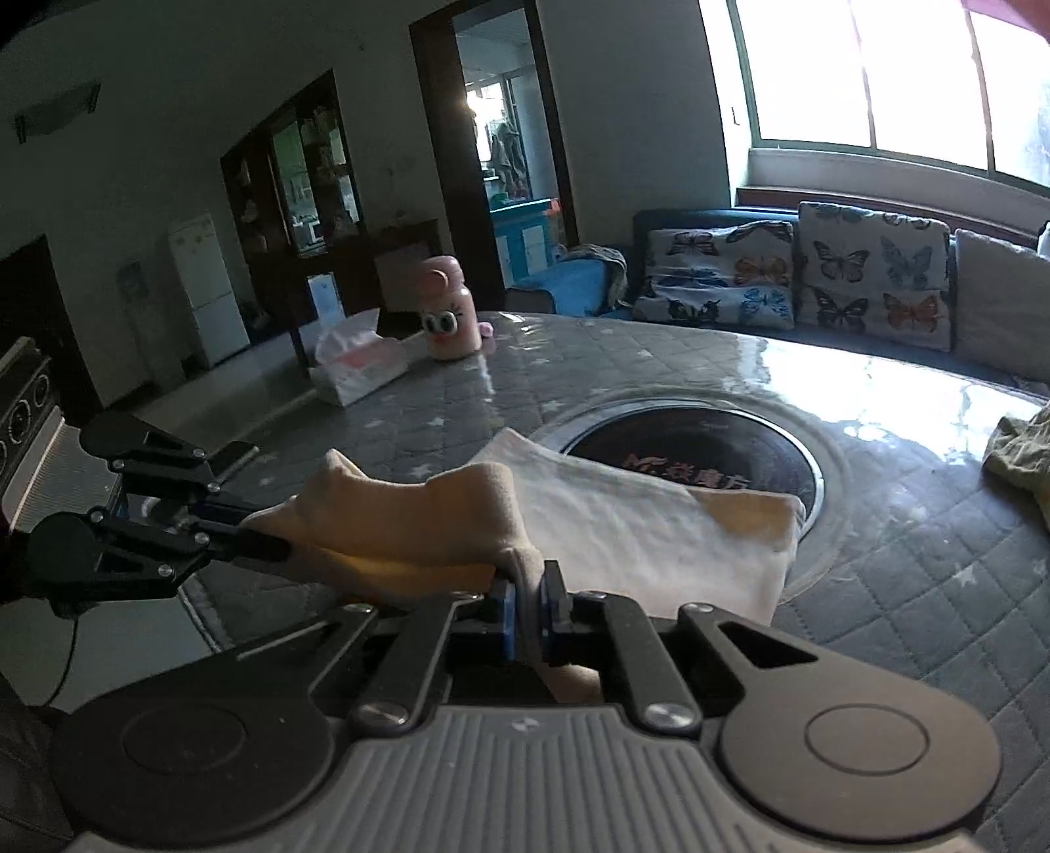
- the pink bottle at pixel x=446, y=303 span across: 8.0 cm
- dist the pink bottle at pixel x=446, y=303 to the grey quilted table cover at pixel x=927, y=581: 65.8 cm
- depth reading for the pink bottle at pixel x=446, y=303: 67.4 cm
- depth at the grey quilted table cover at pixel x=927, y=581: 24.1 cm
